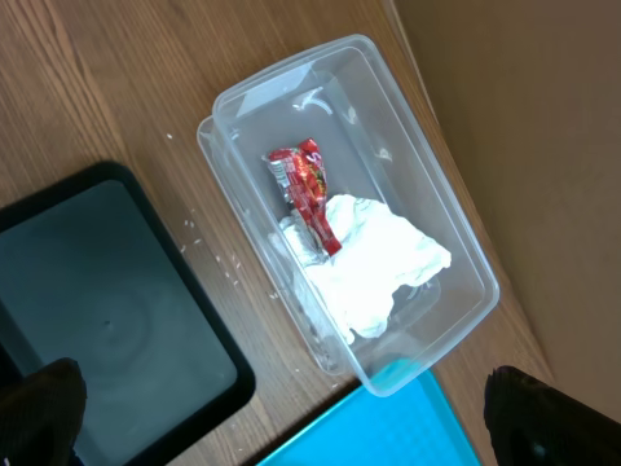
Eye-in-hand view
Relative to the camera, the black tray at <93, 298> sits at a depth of 396 millimetres.
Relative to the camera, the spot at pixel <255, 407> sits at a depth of 450 millimetres.
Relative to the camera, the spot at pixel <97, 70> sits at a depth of 419 millimetres.
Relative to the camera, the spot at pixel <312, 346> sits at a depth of 480 millimetres.
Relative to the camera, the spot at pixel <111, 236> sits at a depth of 407 millimetres.
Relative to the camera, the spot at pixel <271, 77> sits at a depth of 387 millimetres.
